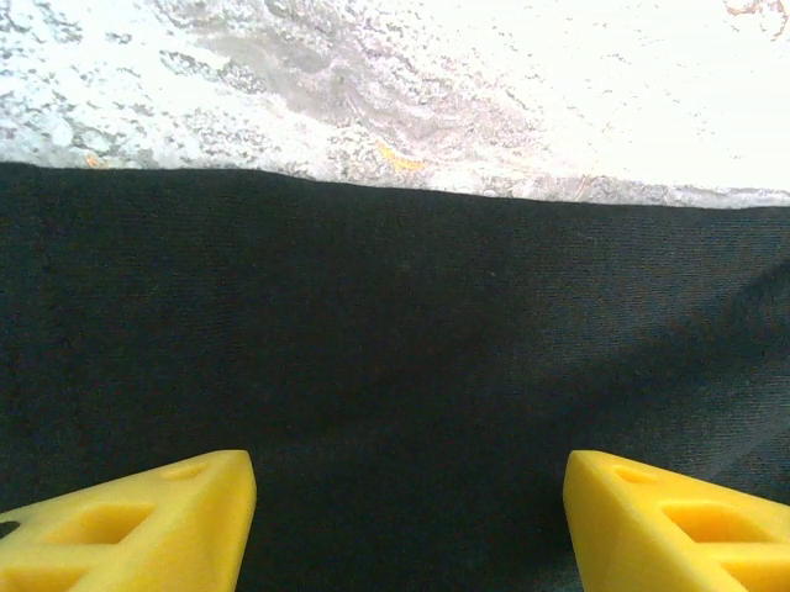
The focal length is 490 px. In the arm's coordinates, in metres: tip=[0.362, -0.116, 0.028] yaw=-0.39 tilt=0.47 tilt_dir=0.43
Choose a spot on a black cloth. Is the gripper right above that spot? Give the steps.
Black cloth: at (410, 352)
Where the gripper would land: (403, 472)
Offset right in the picture ≈ 0.003 m
Offset up in the picture ≈ 0.024 m
Picture right, in the arm's axes = (cos(yaw), sin(yaw)) = (cos(-0.39), sin(-0.39)) = (0.925, -0.380)
Picture up, in the arm's axes = (-sin(yaw), cos(yaw)) = (0.380, 0.925)
Move = offset right * picture right + offset up * picture up = 0.003 * (0.925, -0.380) + 0.024 * (0.380, 0.925) = (0.012, 0.021) m
New position = tip + move = (0.362, -0.116) + (0.012, 0.021) = (0.374, -0.095) m
Distance to move = sqrt(0.012^2 + 0.021^2) = 0.024 m
Lined up (within 0.02 m)? 0.024 >= 0.02, so no
